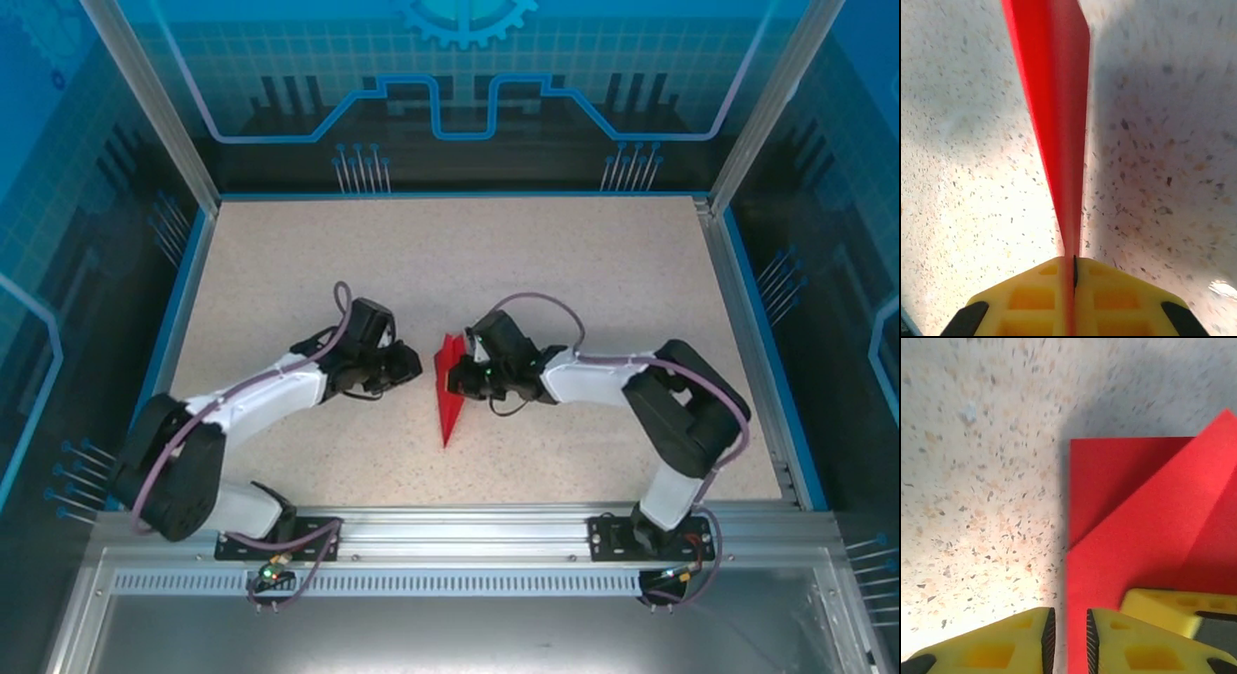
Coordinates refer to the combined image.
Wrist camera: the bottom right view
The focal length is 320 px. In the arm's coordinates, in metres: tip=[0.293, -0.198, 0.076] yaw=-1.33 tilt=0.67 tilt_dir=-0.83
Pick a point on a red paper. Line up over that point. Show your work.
Red paper: pixel (1164, 523)
Where the gripper would land: (988, 557)
Gap right in the image ≈ 0.066 m
Gap up in the image ≈ 0.017 m
Image right, in the arm's axes = (cos(yaw), sin(yaw)) = (cos(-1.33), sin(-1.33)) = (0.238, -0.971)
Image up, in the arm's axes = (-sin(yaw), cos(yaw)) = (0.971, 0.238)
Move = gap right × image right + gap up × image up = 0.066 × (0.238, -0.971) + 0.017 × (0.971, 0.238) = (0.032, -0.060) m
New position = tip + move = (0.293, -0.198) + (0.032, -0.060) = (0.325, -0.258) m
Length of the move = √(0.032² + (-0.060)²) = 0.068 m
Lined up before the move (within 0.02 m)? 0.068 ≥ 0.02, so no
